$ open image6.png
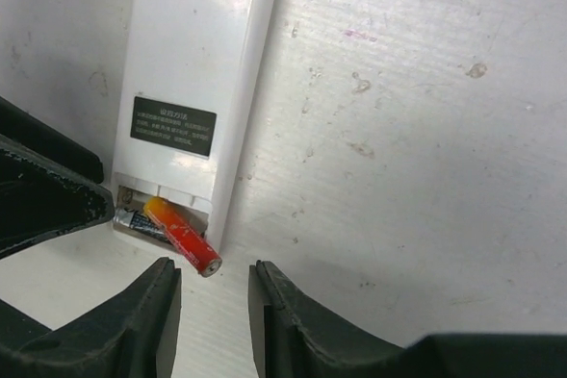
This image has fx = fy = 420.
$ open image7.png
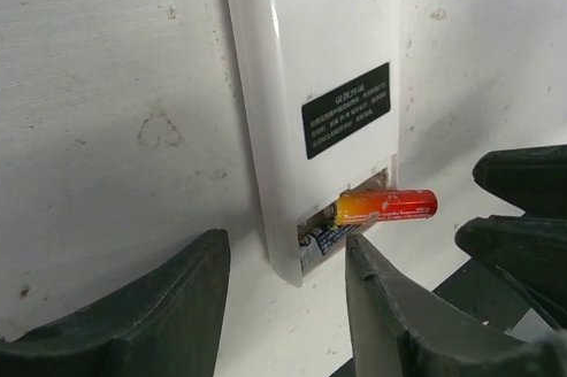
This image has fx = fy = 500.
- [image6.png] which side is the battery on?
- Left.
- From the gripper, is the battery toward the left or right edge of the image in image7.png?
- Right.
